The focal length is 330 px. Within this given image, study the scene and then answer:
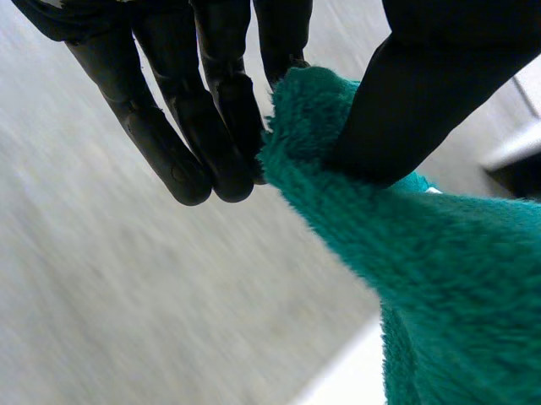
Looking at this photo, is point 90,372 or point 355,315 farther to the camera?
point 355,315

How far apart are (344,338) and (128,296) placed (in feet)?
1.657

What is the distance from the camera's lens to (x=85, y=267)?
554 millimetres

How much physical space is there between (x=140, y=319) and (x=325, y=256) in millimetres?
451

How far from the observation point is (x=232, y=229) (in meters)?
0.707

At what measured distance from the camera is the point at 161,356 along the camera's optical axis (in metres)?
0.572

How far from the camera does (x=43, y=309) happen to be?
50.9 centimetres

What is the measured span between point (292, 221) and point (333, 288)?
19.6 centimetres

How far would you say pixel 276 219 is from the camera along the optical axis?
2.533 feet

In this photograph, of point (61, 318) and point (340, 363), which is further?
point (340, 363)

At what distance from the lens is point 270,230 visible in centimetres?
75.5

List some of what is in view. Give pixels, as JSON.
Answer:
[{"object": "fleecy green cloth", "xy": [439, 270]}]

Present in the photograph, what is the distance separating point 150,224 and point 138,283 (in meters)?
0.112

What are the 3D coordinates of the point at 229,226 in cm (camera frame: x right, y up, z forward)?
(-8.9, -4.5, 70.6)

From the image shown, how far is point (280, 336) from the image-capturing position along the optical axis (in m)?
0.707

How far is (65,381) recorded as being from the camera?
493 millimetres

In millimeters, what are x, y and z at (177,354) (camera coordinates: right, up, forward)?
(-166, -266, 587)
